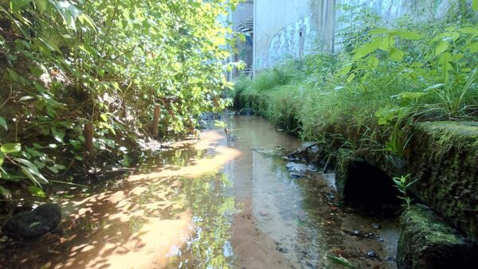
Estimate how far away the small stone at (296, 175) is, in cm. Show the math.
Edge pixels: (289, 174), (302, 175)
Actual span: about 17.1 cm
Span in the image = sqrt((302 - 289)^2 + (175 - 174)^2) = 13 px
Focal length: about 290 px
Distance from the camera = focal length * actual span / span in the image = 290 * 17.1 / 13 = 381.5 cm
